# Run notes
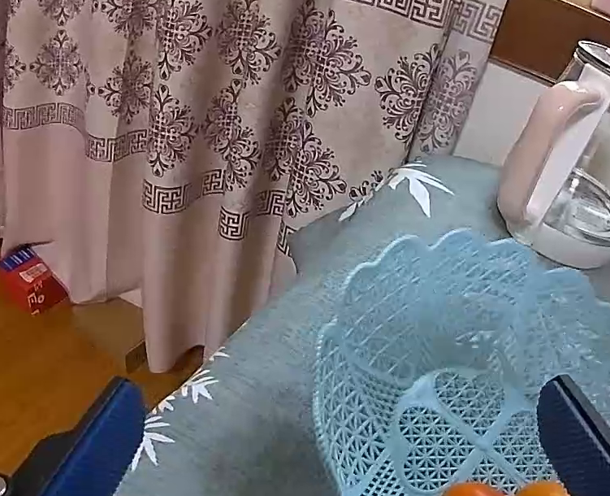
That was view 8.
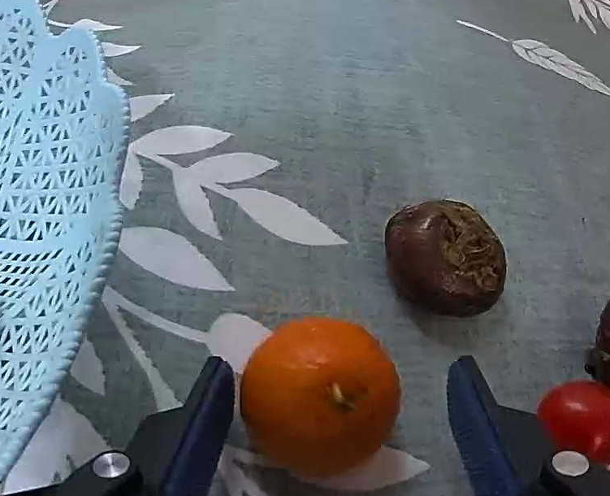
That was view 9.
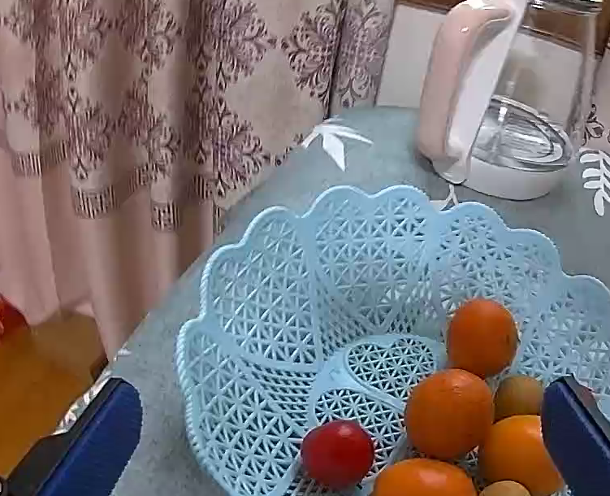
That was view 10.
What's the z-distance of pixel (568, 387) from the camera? 9.6 cm
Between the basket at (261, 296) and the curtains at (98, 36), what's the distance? 56.9 cm
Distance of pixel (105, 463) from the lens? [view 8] 8.9 cm
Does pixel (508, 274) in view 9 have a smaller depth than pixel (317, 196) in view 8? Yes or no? yes
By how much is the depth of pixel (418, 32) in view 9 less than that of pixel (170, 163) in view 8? 50.1 cm
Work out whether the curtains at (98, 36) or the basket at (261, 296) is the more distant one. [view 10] the curtains
